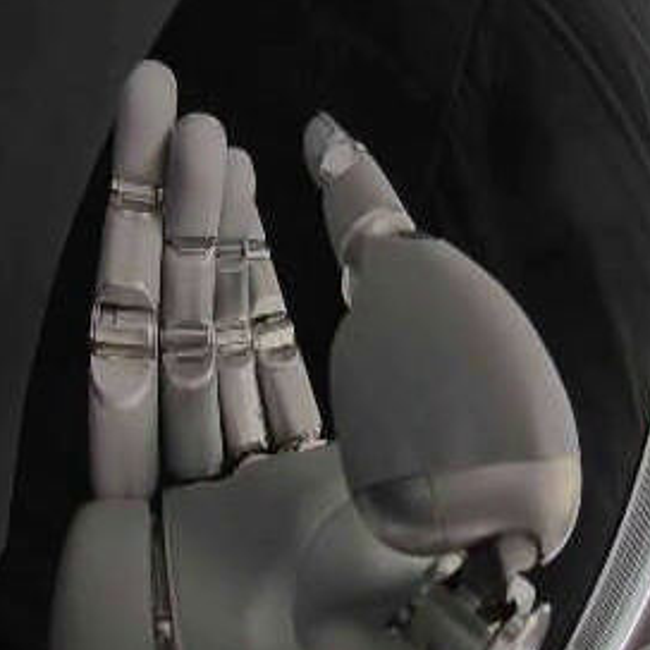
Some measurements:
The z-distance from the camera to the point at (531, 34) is 660 mm.
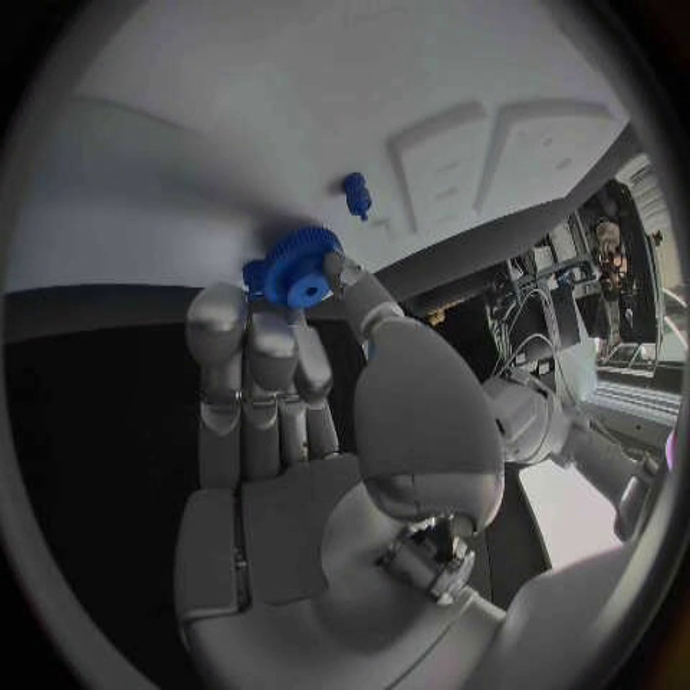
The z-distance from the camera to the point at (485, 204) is 135 mm.
